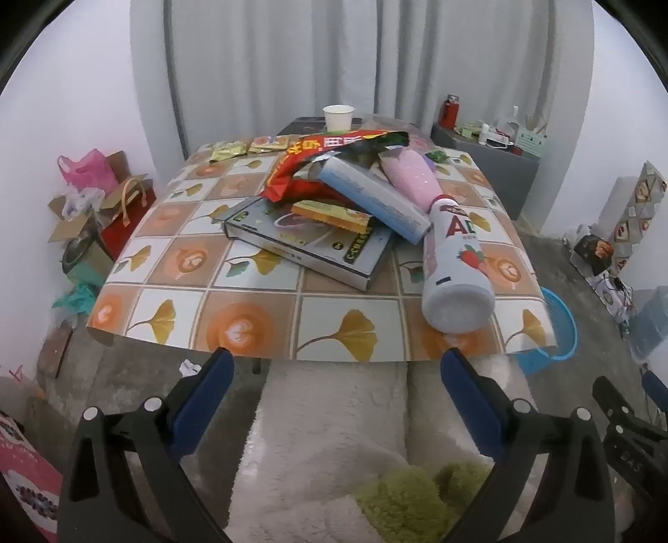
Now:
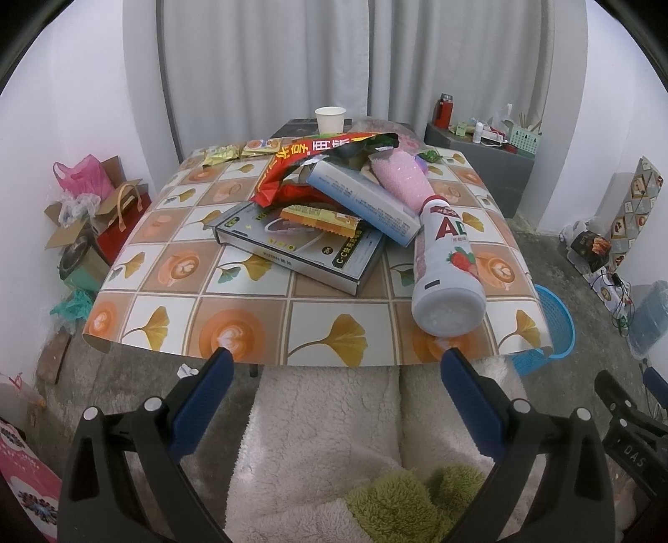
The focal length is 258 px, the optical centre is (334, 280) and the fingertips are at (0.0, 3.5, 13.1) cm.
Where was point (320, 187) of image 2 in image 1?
[332, 183]
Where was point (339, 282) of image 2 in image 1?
[349, 278]
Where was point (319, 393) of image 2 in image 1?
[328, 388]
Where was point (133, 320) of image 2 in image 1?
[138, 313]
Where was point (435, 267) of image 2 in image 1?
[446, 263]
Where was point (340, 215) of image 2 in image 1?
[351, 211]
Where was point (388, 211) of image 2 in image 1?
[398, 208]
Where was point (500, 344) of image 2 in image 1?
[507, 342]
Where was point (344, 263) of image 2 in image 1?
[354, 259]
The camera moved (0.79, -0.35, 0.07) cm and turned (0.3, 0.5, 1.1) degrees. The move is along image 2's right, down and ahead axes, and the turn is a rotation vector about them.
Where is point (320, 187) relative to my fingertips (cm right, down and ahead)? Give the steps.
Match in image 1: (332, 183)
Lens distortion: small
Without the rotation = (332, 183) rotated by (-0.3, -0.5, -1.1) degrees = (328, 185)
Parallax in x = 328 - 320 = 8 px, too small to triangulate
Estimated depth ≈ 26.1 cm
Right of the camera ≈ -1.4 cm
Down from the camera ≈ -9.9 cm
From the fingertips = (right, down, depth) - fingertips = (-1.4, -9.9, 26.1) - (0.0, 3.5, 13.1) = (-1.4, -13.4, 13.0) cm
Between the fingers? no
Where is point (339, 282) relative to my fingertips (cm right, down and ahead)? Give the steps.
Match in image 1: (349, 278)
Lens distortion: small
Without the rotation = (349, 278) rotated by (-0.3, -0.5, -1.1) degrees = (347, 279)
Parallax in x = 347 - 339 = 8 px, too small to triangulate
Estimated depth ≈ 24.4 cm
Right of the camera = (x - centre x) * depth / focal length = (339 - 334) * 24.4 / 258 = 0.5 cm
Down from the camera = (y - centre y) * depth / focal length = (282 - 280) * 24.4 / 258 = 0.2 cm
From the fingertips = (right, down, depth) - fingertips = (0.5, 0.2, 24.4) - (0.0, 3.5, 13.1) = (0.5, -3.3, 11.3) cm
Between the fingers? no
